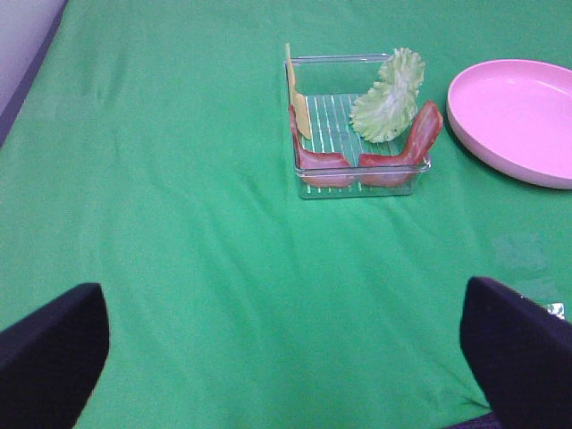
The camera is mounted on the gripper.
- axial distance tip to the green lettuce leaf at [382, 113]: 40 cm
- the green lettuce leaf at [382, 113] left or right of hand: right
